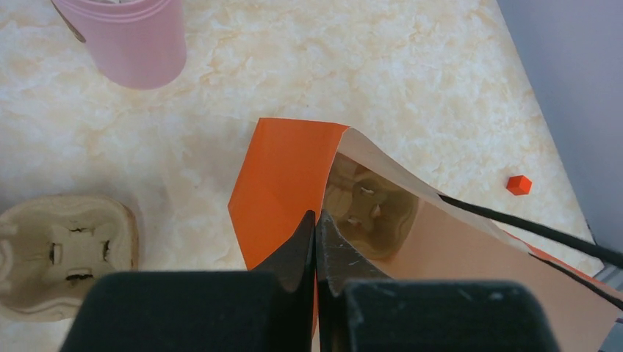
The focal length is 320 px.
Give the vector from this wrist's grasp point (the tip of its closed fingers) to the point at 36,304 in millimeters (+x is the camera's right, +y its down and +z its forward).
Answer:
(-236, 89, 115)

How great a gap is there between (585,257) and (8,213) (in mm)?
850

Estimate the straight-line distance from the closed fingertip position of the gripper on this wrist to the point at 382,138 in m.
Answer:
0.361

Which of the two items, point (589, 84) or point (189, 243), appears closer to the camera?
point (189, 243)

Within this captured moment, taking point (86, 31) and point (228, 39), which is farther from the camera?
point (228, 39)

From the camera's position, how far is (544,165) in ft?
1.970

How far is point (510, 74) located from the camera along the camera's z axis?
609 millimetres

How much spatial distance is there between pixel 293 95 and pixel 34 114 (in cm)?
29.9

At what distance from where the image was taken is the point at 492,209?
0.538 meters

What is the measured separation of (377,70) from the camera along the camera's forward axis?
0.504m

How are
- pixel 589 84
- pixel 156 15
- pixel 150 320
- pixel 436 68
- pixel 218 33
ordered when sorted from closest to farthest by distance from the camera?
pixel 150 320, pixel 156 15, pixel 218 33, pixel 436 68, pixel 589 84

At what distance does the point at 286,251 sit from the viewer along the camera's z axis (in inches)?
3.75

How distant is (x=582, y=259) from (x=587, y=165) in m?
0.190

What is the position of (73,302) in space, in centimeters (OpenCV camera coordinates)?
(-21.0, 10.9, 27.0)

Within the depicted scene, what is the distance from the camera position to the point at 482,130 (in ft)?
1.835

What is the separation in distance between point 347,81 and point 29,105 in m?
0.392

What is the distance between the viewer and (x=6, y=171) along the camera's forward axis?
12.89 inches

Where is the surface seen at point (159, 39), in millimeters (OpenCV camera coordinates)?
(-153, -133, 306)

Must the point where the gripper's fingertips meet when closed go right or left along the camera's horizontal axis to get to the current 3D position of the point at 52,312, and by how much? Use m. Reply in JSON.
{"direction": "left", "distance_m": 0.222}

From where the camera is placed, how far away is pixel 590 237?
0.611m

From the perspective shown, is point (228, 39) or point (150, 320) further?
point (228, 39)

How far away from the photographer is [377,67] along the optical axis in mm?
505

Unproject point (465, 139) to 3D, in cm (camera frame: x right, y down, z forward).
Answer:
(25.6, -6.3, 54.3)

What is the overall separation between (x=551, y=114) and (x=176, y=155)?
2.340ft

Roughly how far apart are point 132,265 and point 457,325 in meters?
0.333

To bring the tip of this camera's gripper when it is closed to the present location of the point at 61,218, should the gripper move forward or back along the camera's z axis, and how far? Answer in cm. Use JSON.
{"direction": "forward", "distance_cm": 13.6}

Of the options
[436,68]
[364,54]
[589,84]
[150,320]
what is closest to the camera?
[150,320]
